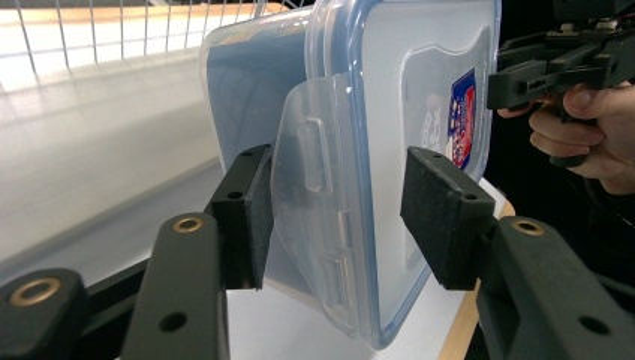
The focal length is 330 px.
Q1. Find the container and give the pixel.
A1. x=390, y=150

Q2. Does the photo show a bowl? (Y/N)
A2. N.

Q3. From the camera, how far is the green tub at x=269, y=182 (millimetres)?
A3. Green tub not found.

